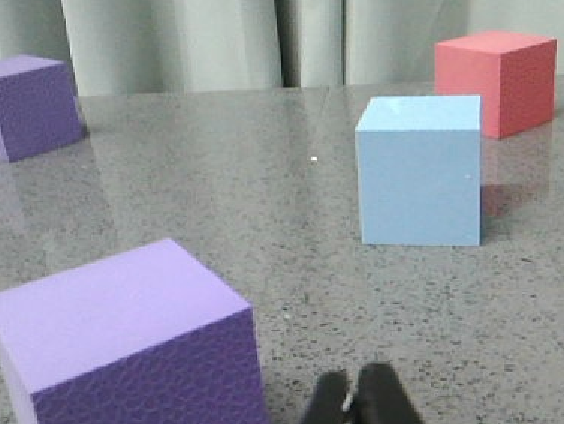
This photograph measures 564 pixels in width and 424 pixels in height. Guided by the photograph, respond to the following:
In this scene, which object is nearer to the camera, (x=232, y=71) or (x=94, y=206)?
(x=94, y=206)

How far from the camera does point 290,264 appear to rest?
365mm

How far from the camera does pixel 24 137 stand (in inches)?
21.78

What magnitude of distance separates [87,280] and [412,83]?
49.5 cm

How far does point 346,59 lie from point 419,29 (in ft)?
0.242

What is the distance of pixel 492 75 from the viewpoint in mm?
492

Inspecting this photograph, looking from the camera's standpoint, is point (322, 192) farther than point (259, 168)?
No

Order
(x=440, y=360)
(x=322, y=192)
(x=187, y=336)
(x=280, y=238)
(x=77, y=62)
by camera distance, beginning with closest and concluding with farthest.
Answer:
1. (x=187, y=336)
2. (x=440, y=360)
3. (x=280, y=238)
4. (x=322, y=192)
5. (x=77, y=62)

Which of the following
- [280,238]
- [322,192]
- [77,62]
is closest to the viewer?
[280,238]

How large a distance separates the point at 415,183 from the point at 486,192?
8.6 cm

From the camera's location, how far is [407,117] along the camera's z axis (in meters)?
0.366

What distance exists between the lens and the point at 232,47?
69.3 cm

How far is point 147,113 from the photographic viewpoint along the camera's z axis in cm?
64.6

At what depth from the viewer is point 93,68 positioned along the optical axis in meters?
0.722

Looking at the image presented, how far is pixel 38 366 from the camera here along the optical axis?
0.195m

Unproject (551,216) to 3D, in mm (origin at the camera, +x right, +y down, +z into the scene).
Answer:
(144, 2, 384)

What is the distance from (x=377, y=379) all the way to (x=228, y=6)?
61.1 cm

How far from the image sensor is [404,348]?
28.7 centimetres

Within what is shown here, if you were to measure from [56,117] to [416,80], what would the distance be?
327 millimetres

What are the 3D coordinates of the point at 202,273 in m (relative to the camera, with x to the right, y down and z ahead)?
(-0.024, 0.019, 0.232)

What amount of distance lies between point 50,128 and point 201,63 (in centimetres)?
19.4

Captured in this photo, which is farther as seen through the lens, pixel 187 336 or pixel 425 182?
pixel 425 182

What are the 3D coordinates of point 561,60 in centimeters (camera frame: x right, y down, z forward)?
(25.9, -14.0, 66.6)
